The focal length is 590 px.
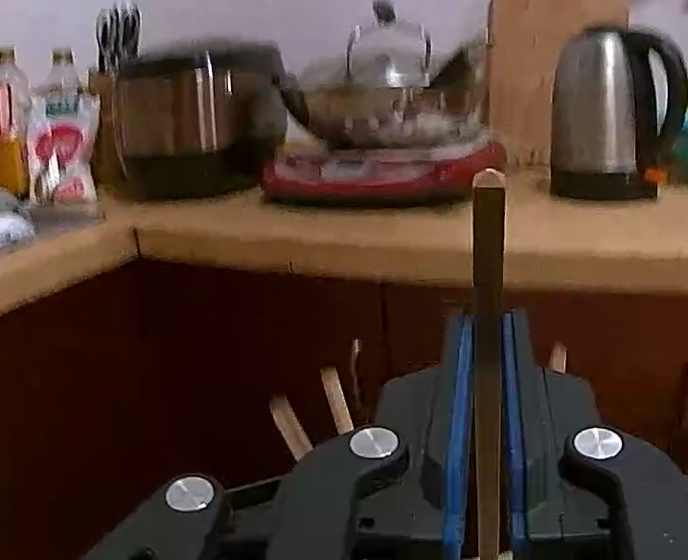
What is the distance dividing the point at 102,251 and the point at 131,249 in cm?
5.3

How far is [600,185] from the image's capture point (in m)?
0.666

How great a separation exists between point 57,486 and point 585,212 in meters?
0.719

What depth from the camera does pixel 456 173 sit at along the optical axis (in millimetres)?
717

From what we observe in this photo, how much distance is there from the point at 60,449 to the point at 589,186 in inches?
28.71

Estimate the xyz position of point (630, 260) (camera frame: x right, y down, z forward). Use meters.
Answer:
(0.257, -0.013, 0.489)

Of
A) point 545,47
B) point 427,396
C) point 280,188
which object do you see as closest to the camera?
point 427,396

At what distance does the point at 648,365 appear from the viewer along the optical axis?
52.5 centimetres

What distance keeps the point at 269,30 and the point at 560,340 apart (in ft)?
3.098

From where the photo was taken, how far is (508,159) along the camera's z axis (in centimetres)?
96.8

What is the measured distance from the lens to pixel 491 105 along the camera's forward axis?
988 millimetres

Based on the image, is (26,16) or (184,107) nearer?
(184,107)

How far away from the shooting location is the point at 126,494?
2.430 ft

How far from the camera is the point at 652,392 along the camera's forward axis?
1.748 ft

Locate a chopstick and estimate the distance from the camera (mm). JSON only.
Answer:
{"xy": [488, 255], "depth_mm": 100}

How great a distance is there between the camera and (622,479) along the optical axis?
0.069 m

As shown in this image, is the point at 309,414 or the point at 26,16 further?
the point at 26,16

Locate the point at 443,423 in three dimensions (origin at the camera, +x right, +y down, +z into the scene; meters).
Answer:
(0.015, 0.022, 0.089)
